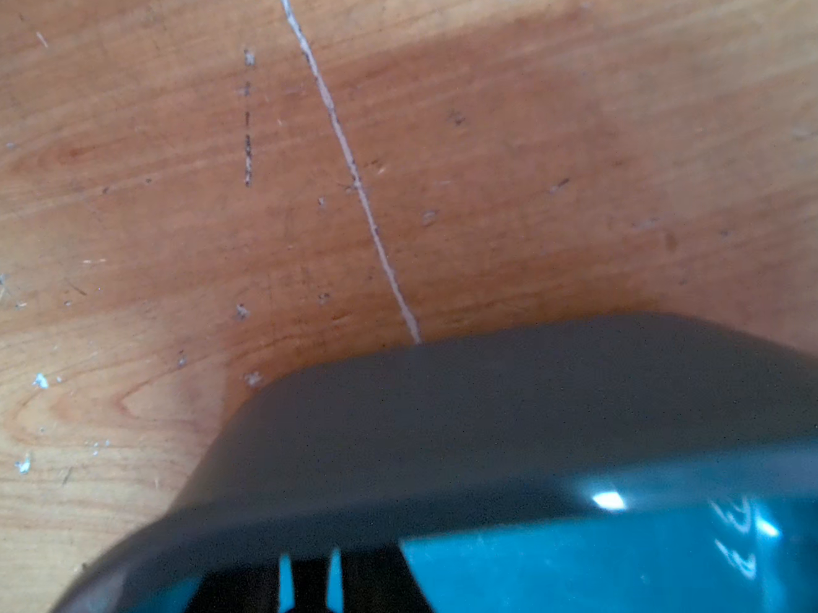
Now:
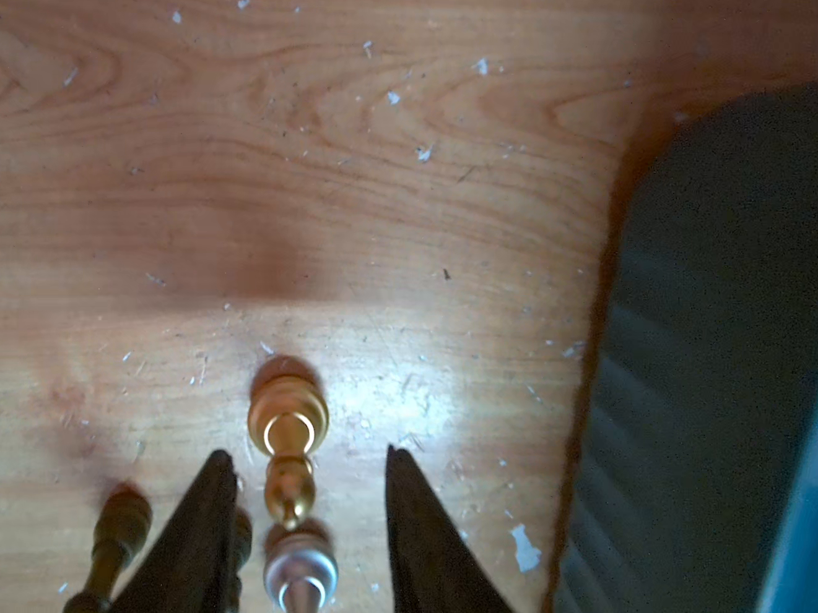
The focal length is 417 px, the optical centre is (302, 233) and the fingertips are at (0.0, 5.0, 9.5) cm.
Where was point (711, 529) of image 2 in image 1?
out of view
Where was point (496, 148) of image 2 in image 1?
[84, 448]
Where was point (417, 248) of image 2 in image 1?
[51, 547]
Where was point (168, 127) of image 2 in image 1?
out of view
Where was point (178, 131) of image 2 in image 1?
out of view
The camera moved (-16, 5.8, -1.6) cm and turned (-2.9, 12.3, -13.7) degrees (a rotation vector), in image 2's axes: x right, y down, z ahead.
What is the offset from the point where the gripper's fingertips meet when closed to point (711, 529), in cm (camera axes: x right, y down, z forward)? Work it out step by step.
In image 1: out of view, so can't triangulate
Depth by eye ≈ 8.9 cm
Right of the camera ≈ 8.7 cm
Down from the camera ≈ 5.9 cm
From the fingertips = (right, down, depth) − fingertips = (8.7, 5.9, 8.9) − (0.0, 5.0, 9.5) = (8.7, 0.9, -0.6) cm
Between the fingers? no
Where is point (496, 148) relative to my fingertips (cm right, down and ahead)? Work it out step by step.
In image 1: (84, 448)
Lens distortion: small
Without the rotation = (84, 448) rotated by (2.9, -12.3, 13.7) degrees = (-91, 378)
Disparity in x = -91 − 496 = -587 px
Pixels from centre = -91 − 302 = -393 px
Depth = (focal length × move right − pixels from centre × move ahead) / disparity = (417 × (-16) − (-393) × (-1.6)) / (-587) = (-6672 − 628.8) / (-587) = -7300.8 / (-587) = 12.4 cm
Right of the camera = (x − centre x) × depth / focal length = (496 − 302) × 12.4 / 417 = 5.8 cm
Down from the camera = (y − centre y) × depth / focal length = (148 − 233) × 12.4 / 417 = -2.5 cm
From the fingertips = (right, down, depth) − fingertips = (5.8, -2.5, 12.4) − (0.0, 5.0, 9.5) = (5.8, -7.5, 2.9) cm
Between the fingers? no
